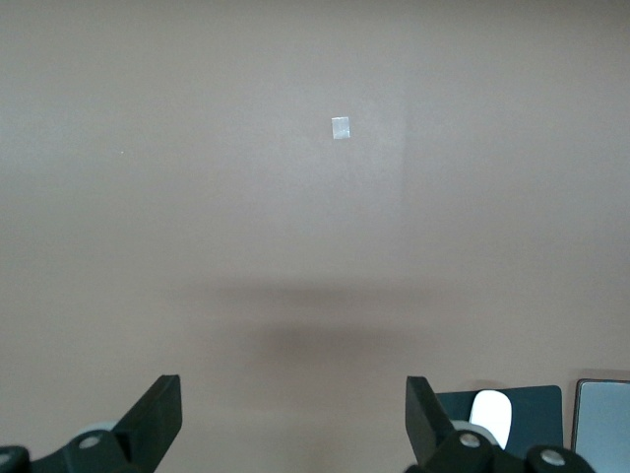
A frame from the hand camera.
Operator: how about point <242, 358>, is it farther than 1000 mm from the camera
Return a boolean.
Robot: false
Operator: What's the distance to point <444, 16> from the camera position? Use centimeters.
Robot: That's 52.1 cm.
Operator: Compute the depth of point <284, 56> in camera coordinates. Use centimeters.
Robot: The depth is 53.7 cm.
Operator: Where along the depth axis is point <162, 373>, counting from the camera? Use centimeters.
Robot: Somewhere near 59.7 cm.
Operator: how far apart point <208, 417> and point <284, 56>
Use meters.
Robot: Straight line: 0.558 m.
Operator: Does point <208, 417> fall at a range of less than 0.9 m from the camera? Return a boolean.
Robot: true
